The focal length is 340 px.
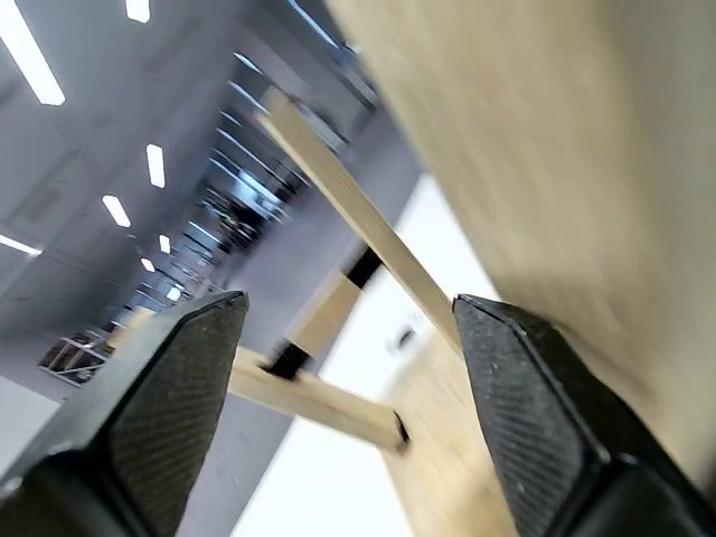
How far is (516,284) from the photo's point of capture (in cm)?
8.8

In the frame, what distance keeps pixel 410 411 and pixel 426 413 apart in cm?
1.8

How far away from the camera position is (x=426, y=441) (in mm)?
242

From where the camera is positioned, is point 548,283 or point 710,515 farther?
point 548,283

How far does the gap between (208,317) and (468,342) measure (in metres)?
0.064

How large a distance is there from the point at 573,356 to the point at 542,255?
2.3 centimetres

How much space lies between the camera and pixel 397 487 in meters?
0.238

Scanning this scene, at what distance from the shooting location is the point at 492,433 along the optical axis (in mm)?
77

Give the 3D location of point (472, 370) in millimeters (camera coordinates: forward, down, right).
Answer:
(86, 21, 29)

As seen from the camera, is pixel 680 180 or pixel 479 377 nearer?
pixel 680 180

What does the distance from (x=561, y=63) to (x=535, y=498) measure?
7.2cm

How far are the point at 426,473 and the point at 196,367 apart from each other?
0.203 metres

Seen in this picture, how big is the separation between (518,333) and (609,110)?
0.039 m

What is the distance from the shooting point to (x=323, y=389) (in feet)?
0.824

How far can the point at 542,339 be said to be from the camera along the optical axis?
6.3 cm

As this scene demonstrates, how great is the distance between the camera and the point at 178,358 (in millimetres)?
66

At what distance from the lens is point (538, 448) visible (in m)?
0.060

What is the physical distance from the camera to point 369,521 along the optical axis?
27.7 centimetres

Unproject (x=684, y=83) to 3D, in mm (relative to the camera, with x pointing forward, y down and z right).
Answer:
(44, -27, 43)

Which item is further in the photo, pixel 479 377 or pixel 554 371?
pixel 479 377

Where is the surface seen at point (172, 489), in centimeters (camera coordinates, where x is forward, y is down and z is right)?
(6.4, 3.8, -3.5)
